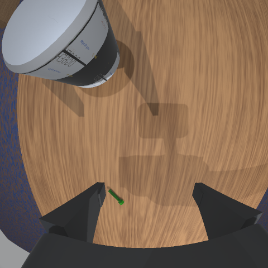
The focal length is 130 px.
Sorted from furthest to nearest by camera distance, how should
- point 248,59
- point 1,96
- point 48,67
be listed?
point 1,96, point 248,59, point 48,67

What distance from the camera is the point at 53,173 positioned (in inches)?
7.21

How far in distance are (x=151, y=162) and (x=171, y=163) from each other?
2.7cm

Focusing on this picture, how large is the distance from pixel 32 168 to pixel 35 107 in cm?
10.8

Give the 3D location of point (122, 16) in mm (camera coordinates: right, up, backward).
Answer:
(-18, 158, -129)

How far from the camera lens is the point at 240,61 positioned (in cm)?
13.5

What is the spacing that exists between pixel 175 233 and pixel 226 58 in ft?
1.08

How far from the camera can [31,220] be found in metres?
1.54

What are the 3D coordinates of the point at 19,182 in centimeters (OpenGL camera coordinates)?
(-166.9, -70.0, -133.2)

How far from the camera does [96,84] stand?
0.448ft

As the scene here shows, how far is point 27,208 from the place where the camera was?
4.784ft

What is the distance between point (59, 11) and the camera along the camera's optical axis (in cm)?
3.9

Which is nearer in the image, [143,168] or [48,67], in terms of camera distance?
[48,67]

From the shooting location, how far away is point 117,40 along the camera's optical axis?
138 mm

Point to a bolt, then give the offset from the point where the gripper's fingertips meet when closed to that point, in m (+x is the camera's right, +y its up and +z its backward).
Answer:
(116, 197), offset (-0.041, -0.046, -0.078)

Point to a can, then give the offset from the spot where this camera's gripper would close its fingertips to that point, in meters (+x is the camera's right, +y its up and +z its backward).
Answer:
[61, 42], offset (-0.048, 0.091, 0.059)

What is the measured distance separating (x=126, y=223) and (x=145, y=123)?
0.18 metres

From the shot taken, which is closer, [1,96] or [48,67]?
[48,67]

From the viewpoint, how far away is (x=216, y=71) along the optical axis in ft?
0.47
